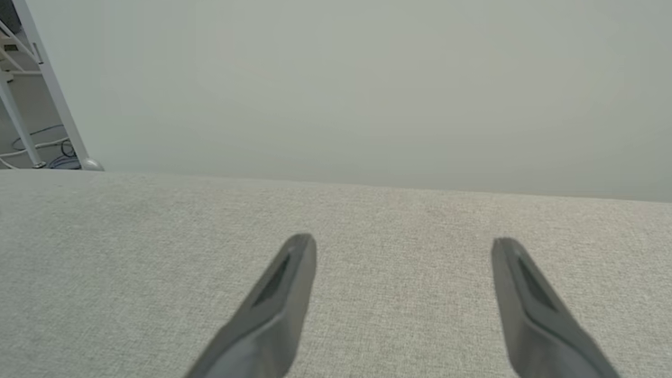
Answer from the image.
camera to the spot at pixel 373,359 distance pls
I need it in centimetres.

Its depth is about 26.4 cm.

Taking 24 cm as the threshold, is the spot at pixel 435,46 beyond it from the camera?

Yes

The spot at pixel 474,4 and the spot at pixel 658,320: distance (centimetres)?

Somewhere around 42.8 cm.

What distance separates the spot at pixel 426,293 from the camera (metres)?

Around 0.310 m.

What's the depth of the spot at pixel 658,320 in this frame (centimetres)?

Its depth is about 26.8 cm.

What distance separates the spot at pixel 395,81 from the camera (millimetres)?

The depth is 630 mm.

